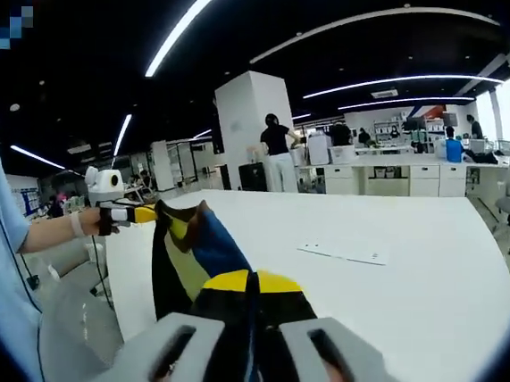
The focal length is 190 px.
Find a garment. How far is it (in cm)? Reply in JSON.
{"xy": [273, 136], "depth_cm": 257.6}
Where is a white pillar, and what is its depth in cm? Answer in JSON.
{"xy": [254, 95], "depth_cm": 286.8}
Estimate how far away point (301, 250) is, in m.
0.561
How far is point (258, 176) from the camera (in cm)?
293.2
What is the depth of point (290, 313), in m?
0.061
